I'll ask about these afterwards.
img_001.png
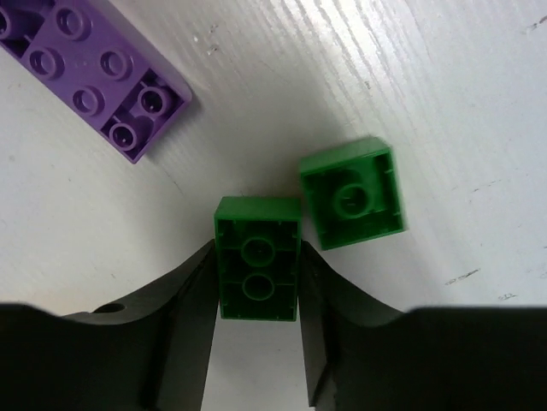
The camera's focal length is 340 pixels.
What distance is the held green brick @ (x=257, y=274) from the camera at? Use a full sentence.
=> From the viewpoint of this photo, the held green brick @ (x=257, y=274) is 130 mm away.
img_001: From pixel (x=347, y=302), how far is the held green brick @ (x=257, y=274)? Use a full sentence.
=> Measured point to point, pixel (x=347, y=302) and the held green brick @ (x=257, y=274) are 54 mm apart.
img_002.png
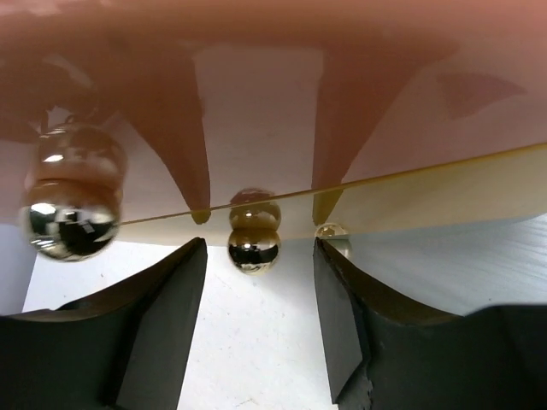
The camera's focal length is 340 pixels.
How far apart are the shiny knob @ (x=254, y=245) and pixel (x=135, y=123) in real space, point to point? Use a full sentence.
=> In the real scene, the shiny knob @ (x=254, y=245) and pixel (x=135, y=123) are separated by 73 mm, point to point.
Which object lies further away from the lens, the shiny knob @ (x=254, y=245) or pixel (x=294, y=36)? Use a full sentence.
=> Measured from the camera, the farther of the shiny knob @ (x=254, y=245) and pixel (x=294, y=36) is the shiny knob @ (x=254, y=245).
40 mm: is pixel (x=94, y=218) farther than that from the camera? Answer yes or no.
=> yes
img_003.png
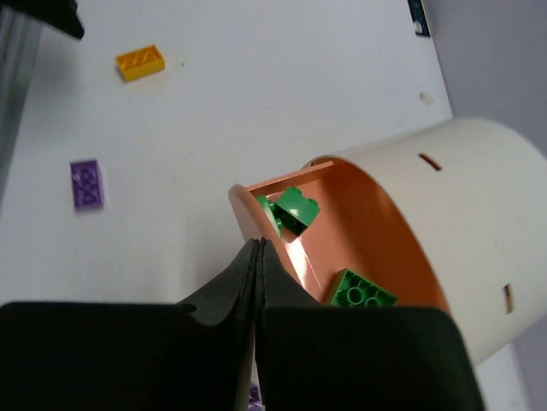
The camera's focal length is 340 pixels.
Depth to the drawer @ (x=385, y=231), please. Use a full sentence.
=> From the lens, the drawer @ (x=385, y=231) is about 271 mm away.
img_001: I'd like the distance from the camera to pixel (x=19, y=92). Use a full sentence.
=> The camera's distance to pixel (x=19, y=92) comes out to 129 mm.
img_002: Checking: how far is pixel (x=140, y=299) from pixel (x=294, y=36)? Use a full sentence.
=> A straight line from pixel (x=140, y=299) to pixel (x=294, y=36) would be 68 mm long.
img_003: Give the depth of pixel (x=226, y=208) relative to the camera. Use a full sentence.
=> Pixel (x=226, y=208) sits 469 mm from the camera.
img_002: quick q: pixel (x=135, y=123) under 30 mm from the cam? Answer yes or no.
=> no
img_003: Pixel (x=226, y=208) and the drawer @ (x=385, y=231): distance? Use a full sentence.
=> The distance of pixel (x=226, y=208) from the drawer @ (x=385, y=231) is about 253 mm.
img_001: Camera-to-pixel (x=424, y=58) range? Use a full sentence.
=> Pixel (x=424, y=58) lies at roughly 117 mm from the camera.
